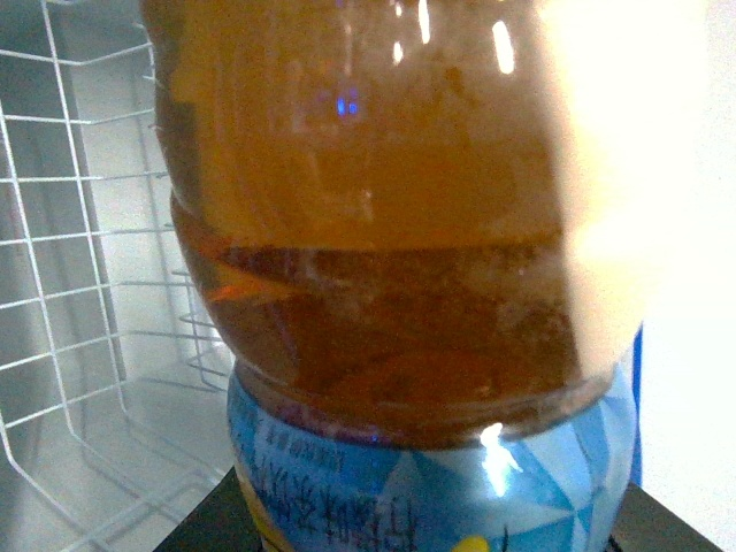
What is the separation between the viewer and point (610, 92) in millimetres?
151

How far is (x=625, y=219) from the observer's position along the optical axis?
0.162 m

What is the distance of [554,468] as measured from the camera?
8.1 centimetres

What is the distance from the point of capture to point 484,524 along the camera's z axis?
0.071m

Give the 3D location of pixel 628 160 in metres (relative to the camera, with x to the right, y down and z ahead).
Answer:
(0.094, -0.044, 0.163)

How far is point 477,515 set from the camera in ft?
0.237

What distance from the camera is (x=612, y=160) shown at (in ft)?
0.503

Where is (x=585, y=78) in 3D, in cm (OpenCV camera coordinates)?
(6.7, -6.3, 14.0)

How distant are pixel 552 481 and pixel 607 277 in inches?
3.79

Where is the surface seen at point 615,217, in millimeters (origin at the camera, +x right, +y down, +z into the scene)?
(85, -22, 156)

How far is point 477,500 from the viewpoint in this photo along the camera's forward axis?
74 mm

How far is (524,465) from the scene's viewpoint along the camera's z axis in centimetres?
8.1

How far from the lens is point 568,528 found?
7.2 centimetres

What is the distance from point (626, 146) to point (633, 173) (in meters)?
0.012
